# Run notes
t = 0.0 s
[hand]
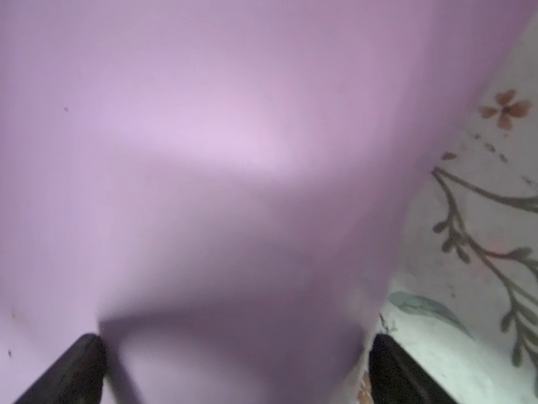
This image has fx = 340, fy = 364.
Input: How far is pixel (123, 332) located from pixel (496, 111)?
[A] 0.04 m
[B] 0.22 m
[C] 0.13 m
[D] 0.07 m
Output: C
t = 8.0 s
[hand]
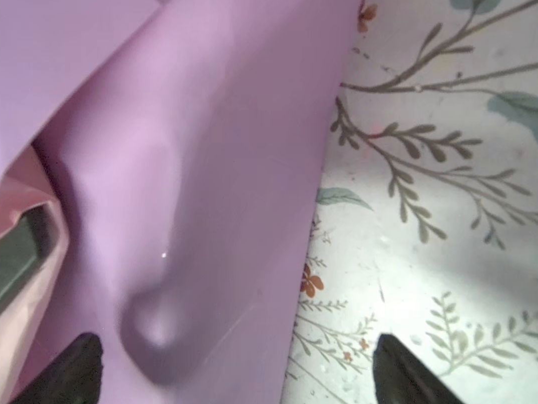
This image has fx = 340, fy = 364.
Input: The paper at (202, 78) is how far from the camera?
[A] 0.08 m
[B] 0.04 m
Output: A
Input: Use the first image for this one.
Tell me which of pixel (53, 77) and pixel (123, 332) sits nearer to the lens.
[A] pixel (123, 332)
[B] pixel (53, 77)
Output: B
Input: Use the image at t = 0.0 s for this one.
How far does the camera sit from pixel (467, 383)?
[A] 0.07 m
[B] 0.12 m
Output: B
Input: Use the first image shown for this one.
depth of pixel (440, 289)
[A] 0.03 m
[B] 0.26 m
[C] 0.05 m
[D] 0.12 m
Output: D
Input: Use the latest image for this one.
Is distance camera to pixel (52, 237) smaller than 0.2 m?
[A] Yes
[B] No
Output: A
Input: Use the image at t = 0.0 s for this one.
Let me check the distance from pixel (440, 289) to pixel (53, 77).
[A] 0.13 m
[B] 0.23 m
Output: A
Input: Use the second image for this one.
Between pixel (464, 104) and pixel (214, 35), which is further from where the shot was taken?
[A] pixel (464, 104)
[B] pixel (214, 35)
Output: A
